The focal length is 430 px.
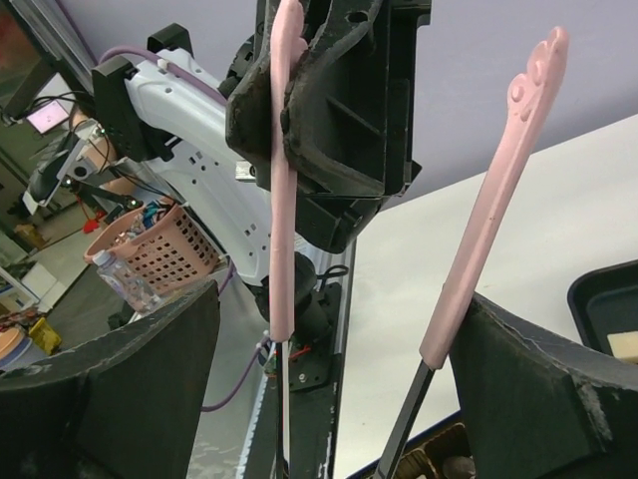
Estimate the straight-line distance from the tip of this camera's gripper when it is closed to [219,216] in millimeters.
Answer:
375

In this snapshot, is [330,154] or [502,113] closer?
[330,154]

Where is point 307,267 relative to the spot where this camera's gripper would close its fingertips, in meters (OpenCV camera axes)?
(-0.018, 0.020, 0.420)

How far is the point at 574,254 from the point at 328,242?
360 mm

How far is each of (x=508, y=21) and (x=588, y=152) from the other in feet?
0.775

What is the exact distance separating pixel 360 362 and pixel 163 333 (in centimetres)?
49.2

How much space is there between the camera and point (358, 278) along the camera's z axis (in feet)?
2.323

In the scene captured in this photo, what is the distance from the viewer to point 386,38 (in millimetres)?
174

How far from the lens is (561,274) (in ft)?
1.651

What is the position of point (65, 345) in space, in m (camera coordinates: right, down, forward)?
(-2.015, 0.845, 3.472)

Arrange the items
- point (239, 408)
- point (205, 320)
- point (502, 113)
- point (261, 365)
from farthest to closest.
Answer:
1. point (502, 113)
2. point (261, 365)
3. point (239, 408)
4. point (205, 320)

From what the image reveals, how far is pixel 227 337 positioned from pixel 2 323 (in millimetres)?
4014

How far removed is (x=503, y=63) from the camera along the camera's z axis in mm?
681

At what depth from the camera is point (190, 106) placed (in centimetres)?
36.2

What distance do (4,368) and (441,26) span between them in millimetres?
3616

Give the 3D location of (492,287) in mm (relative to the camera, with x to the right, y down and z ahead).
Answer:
(224, 62, 545)

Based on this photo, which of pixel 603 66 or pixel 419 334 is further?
pixel 603 66

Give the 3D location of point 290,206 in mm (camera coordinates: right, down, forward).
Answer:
(-8, -9, 121)

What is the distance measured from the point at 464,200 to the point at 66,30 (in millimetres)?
718

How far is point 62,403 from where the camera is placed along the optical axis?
0.064 metres

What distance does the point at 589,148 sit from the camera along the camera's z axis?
2.166ft

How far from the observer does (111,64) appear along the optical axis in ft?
1.219

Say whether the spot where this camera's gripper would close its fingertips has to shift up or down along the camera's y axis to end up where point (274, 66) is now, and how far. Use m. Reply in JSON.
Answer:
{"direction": "up", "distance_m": 0.063}

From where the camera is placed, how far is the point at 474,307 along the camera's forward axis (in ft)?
0.376

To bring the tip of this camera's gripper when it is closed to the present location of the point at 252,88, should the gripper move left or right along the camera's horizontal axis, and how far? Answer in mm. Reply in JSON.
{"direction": "left", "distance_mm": 21}

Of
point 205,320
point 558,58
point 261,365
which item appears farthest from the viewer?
point 261,365

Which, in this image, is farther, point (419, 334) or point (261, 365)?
point (261, 365)
